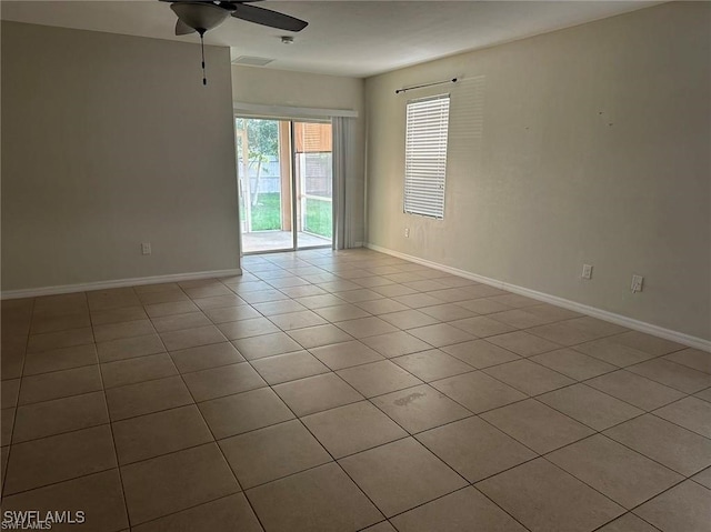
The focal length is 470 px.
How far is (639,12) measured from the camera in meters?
3.46

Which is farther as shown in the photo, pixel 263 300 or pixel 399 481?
pixel 263 300

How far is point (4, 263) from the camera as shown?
427 centimetres

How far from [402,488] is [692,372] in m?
2.25

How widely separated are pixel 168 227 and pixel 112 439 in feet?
10.2

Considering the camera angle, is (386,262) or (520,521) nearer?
(520,521)

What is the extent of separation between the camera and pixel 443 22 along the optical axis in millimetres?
3814

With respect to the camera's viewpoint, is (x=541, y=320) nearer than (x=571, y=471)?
No

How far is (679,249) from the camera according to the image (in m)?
3.39

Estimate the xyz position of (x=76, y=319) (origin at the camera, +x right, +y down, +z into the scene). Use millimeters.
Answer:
(-2286, 436, 3816)

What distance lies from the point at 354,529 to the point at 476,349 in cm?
187

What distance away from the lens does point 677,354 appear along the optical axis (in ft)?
10.7

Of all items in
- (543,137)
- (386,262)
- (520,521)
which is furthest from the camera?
(386,262)

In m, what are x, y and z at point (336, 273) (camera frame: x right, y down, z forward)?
(-0.23, 0.09, 5.48)

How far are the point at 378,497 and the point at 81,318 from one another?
10.2ft

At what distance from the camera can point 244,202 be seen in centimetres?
645

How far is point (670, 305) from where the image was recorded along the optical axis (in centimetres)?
349

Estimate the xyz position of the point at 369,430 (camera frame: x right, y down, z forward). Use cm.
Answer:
(7, 81, 230)

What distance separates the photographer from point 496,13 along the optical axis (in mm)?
3574

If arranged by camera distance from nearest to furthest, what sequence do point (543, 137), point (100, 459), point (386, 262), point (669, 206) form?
point (100, 459), point (669, 206), point (543, 137), point (386, 262)

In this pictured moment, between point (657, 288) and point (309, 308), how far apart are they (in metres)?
2.79

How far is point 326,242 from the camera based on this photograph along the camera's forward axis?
7.16 m

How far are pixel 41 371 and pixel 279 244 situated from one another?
4.16 m
